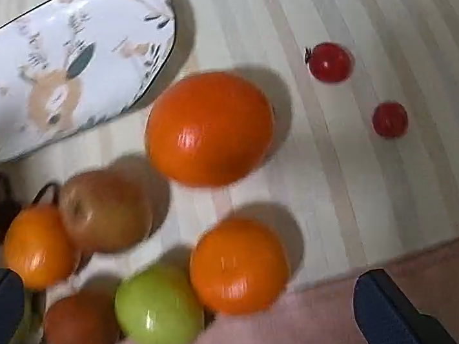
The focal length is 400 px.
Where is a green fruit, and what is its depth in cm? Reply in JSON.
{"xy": [159, 312], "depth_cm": 23.6}
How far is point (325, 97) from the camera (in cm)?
28.4
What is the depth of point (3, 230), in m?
0.34
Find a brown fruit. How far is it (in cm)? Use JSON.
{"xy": [106, 210], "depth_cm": 25.6}
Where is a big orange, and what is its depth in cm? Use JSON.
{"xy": [210, 126], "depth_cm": 24.4}
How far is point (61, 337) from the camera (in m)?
0.25
